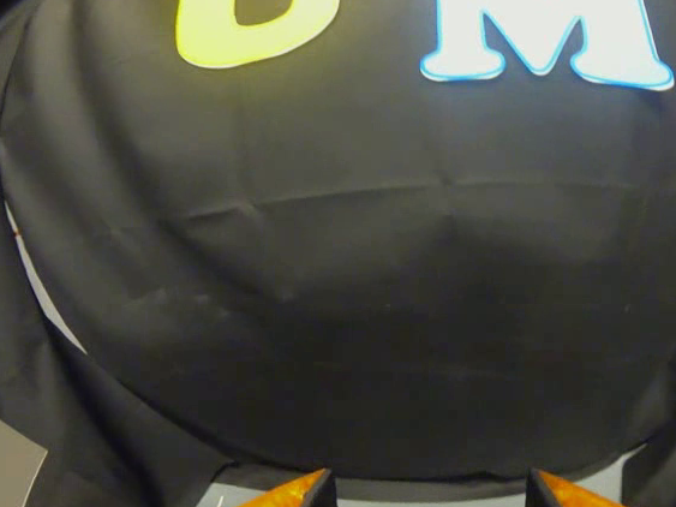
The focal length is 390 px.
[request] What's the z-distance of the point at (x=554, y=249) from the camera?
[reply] 53.6 cm.
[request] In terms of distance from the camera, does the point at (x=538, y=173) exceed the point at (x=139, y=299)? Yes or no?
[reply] No.
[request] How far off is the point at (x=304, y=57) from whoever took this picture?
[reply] 53.3 cm.
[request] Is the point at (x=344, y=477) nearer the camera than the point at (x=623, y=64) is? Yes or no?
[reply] No.
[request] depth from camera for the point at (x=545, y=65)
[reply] 43.7 cm.
